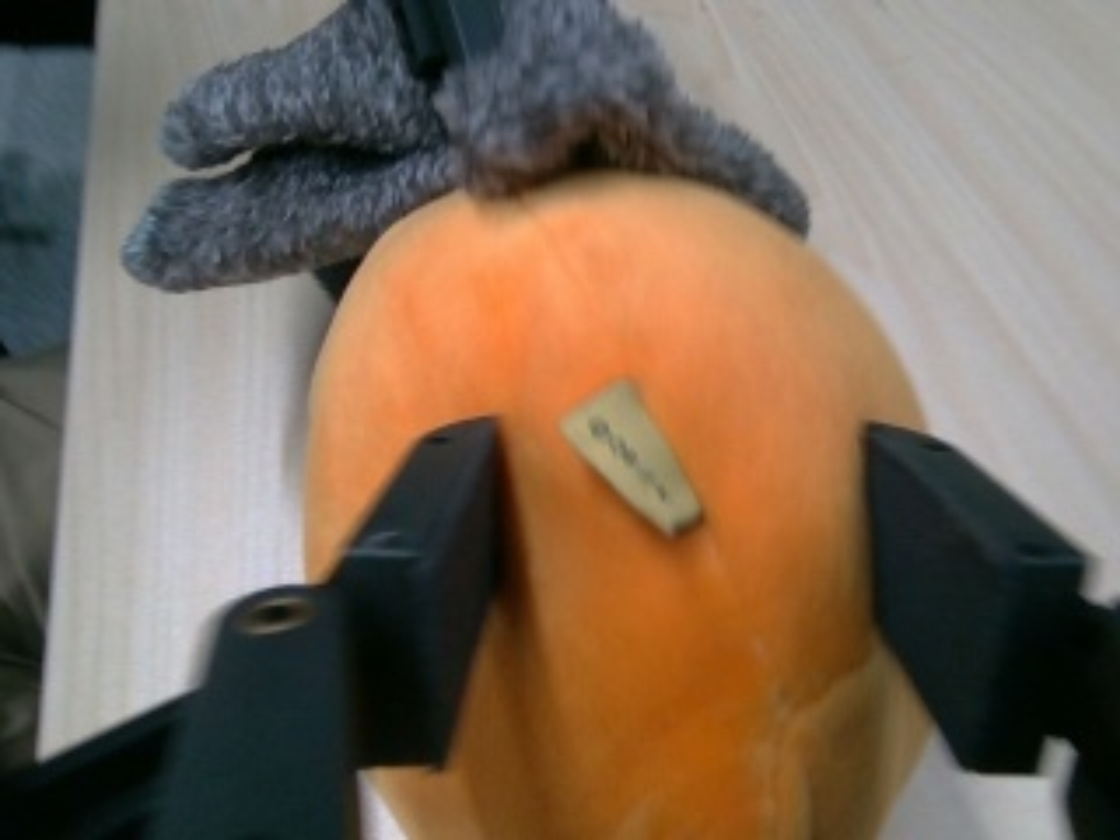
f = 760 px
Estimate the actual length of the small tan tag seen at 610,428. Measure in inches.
I'd guess 0.7 inches.
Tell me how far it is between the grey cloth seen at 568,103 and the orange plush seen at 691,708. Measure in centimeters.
The distance is about 9.2 centimeters.
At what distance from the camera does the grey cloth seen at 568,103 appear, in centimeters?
It's 12.2 centimeters away.
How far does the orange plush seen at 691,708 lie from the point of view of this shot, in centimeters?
Maybe 8.1 centimeters.
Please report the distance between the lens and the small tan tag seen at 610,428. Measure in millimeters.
Estimated at 85 millimeters.
